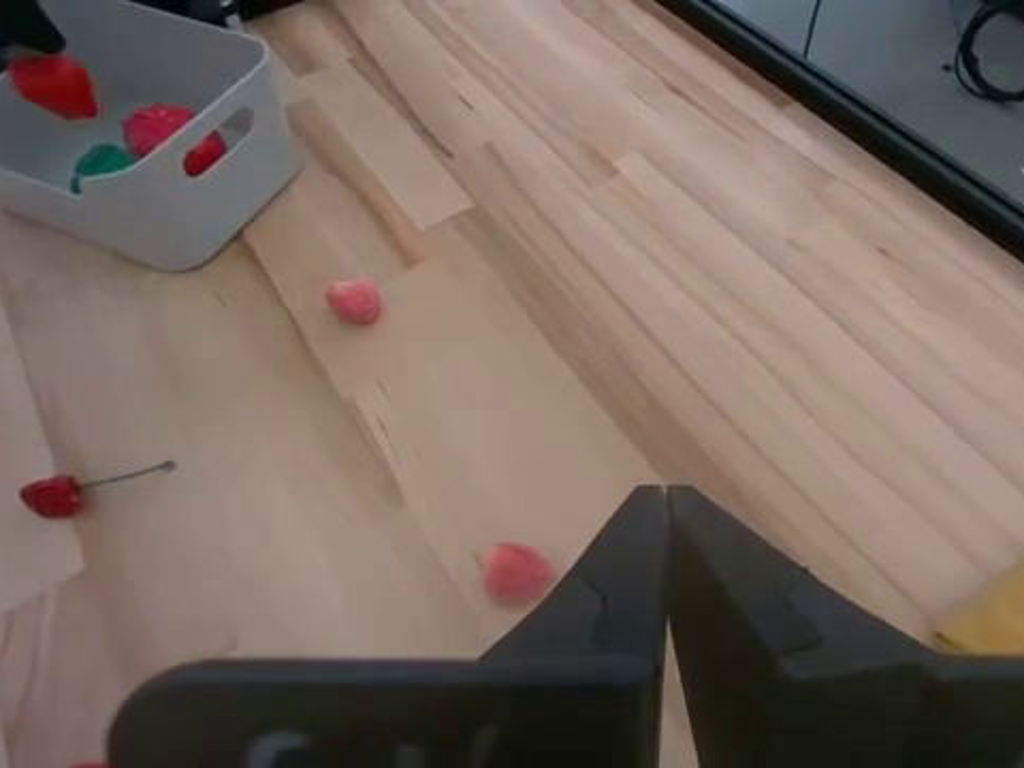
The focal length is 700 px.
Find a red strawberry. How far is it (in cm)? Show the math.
Position in the image: (50, 77)
Opposite edges: (50, 56), (53, 112)
Span in pixels = sqrt((53 - 50)^2 + (112 - 56)^2) = 56 px
Actual span ≈ 3.3 cm
Depth = focal length * actual span / span in pixels = 700 * 3.3 / 56 = 41.2 cm
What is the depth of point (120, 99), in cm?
50.9
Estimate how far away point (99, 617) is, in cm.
31.2
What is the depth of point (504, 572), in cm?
30.7
